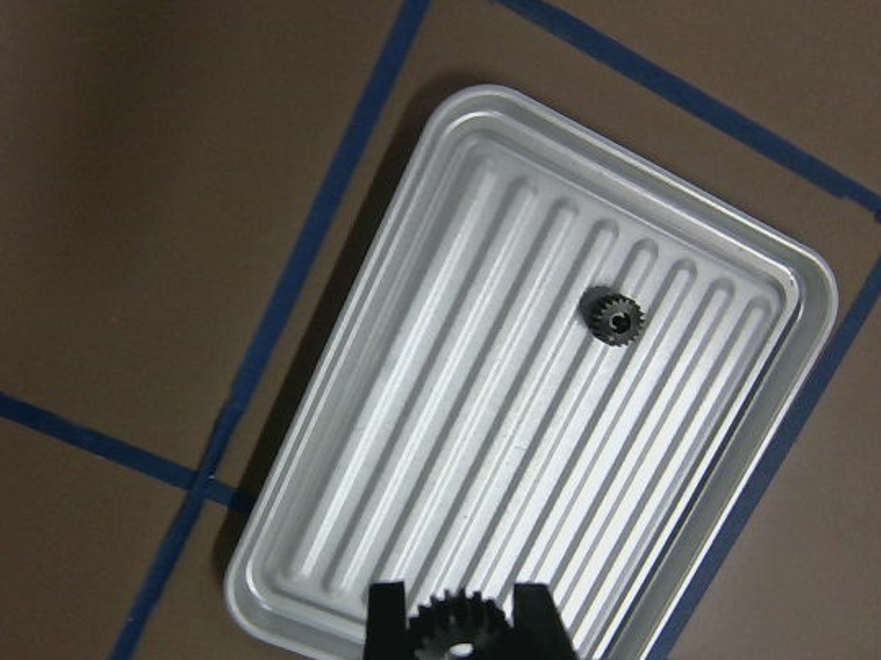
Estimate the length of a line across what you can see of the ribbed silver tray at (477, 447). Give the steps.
Physical span: about 20.2 cm
Edge pixels: (331, 336), (715, 528)
Apparent span = sqrt((715 - 331)^2 + (528 - 336)^2) = 429 px
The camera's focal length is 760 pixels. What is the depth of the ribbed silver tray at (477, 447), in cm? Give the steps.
Depth = focal length * physical span / apparent span = 760 * 20.2 / 429 = 35.8 cm
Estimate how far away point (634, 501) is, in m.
0.356
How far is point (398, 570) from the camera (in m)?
0.351
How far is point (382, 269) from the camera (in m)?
0.321
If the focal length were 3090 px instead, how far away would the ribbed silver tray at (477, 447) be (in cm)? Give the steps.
Depth = focal length * physical span / apparent span = 3090 * 20.2 / 429 = 145.5 cm
